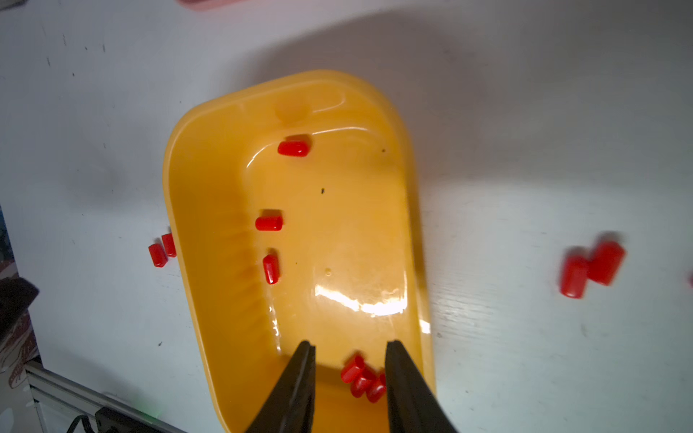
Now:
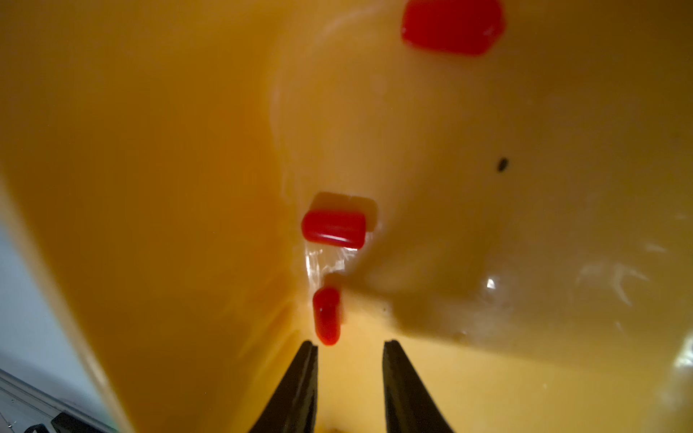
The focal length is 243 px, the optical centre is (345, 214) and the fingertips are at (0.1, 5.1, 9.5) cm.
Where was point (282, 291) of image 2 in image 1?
[247, 257]
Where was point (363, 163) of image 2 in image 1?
[276, 193]
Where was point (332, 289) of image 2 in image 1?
[272, 254]
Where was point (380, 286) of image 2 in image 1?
[292, 249]
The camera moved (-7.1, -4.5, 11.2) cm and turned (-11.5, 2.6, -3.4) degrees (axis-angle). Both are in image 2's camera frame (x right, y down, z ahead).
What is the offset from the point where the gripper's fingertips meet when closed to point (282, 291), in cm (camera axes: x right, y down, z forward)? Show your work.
In image 1: (247, 257)
Lens distortion: small
With the camera's turn undone = (247, 257) rotated by (11.5, -2.6, 3.4) degrees = (234, 202)
Parallax in y = 202 - 291 = -89 px
Pixels from centre = 202 - 214 = -12 px
Depth = (focal length · move down - pixels from centre · move ahead) / parallax = (243 · (-4.5) - (-12) · 11.2) / (-89) = (-1093.5 - (-134.4)) / (-89) = -959.1 / (-89) = 10.8 cm
Right of the camera ≈ -2.8 cm
Down from the camera ≈ 3.2 cm
From the fingertips = (right, down, depth) - fingertips = (-2.8, 3.2, 10.8) - (0.1, 5.1, 9.5) = (-2.9, -1.9, 1.3) cm
Is that point where the fingertips would close? no
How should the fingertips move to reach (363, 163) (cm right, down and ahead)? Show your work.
In image 1: (276, 193)
Lens distortion: small
With the camera's turn undone = (276, 193) rotated by (11.5, -2.6, 3.4) degrees = (264, 137)
Parallax in x = 264 - 363 = -99 px
Pixels from centre = 264 - 345 = -81 px
Depth = (focal length · move right - pixels from centre · move ahead) / parallax = (243 · (-7.1) - (-81) · 11.2) / (-99) = (-1725.3 - (-907.2)) / (-99) = -818.1 / (-99) = 8.3 cm
Right of the camera = (x - centre x) · depth / focal length = (363 - 345) · 8.3 / 243 = 0.6 cm
Down from the camera = (y - centre y) · depth / focal length = (163 - 214) · 8.3 / 243 = -1.7 cm
From the fingertips = (right, down, depth) - fingertips = (0.6, -1.7, 8.3) - (0.1, 5.1, 9.5) = (0.5, -6.8, -1.2) cm
Is that point where the fingertips would close? no
